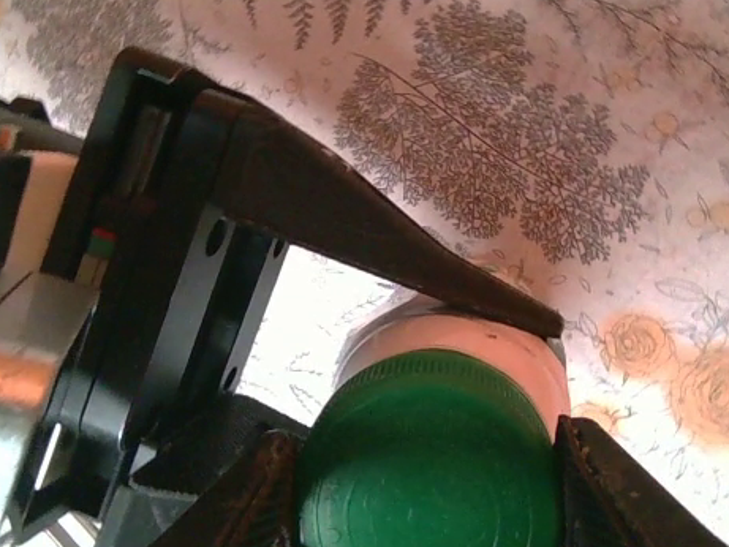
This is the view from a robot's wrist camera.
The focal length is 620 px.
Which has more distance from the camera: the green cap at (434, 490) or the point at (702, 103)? point at (702, 103)
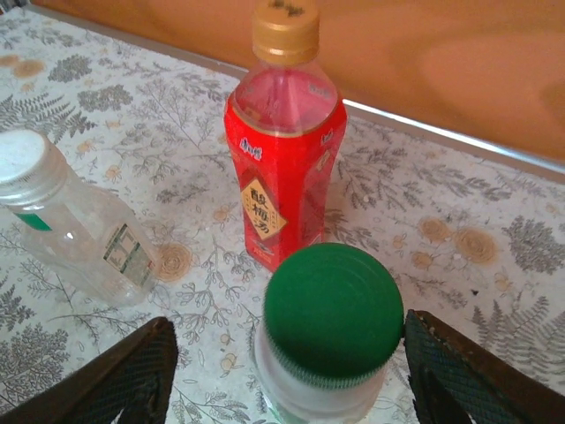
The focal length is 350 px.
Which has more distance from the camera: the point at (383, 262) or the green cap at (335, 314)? point at (383, 262)
